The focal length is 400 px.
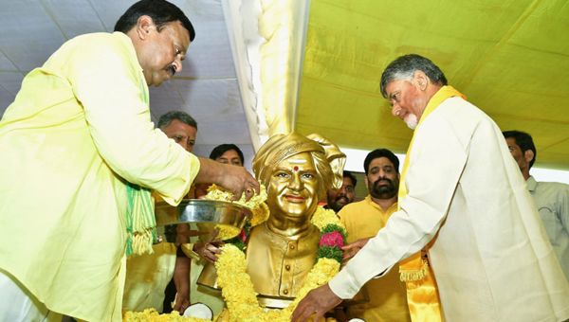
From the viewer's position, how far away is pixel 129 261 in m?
2.88

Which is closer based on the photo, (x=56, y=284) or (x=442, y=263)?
(x=56, y=284)

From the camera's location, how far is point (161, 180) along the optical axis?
162cm

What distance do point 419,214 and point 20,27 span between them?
4.64 metres

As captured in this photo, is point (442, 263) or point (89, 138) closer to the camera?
point (89, 138)

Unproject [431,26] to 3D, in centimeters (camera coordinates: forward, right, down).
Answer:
(380, 138, -127)

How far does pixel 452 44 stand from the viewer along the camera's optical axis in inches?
158

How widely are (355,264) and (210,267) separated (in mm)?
1314

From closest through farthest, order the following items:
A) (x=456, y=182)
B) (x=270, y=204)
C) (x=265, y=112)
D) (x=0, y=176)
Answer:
(x=0, y=176)
(x=456, y=182)
(x=270, y=204)
(x=265, y=112)

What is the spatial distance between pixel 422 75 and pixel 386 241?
1.17 metres

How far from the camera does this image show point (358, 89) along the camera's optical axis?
5.07m

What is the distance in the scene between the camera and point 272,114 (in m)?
5.65

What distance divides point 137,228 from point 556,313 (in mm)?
1908

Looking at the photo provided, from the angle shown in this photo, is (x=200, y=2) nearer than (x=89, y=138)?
No

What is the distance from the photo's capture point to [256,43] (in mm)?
4312

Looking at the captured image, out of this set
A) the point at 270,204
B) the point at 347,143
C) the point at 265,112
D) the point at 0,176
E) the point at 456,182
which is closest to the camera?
the point at 0,176

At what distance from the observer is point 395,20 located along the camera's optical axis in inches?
149

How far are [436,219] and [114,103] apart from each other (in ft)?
5.01

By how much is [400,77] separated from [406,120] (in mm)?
290

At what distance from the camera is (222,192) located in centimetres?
317

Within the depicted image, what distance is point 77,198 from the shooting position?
1520 mm

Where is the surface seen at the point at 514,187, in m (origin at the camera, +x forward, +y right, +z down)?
(2.01, 1.15, 0.13)

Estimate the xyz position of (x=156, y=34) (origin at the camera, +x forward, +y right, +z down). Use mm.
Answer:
(2008, -635, -631)
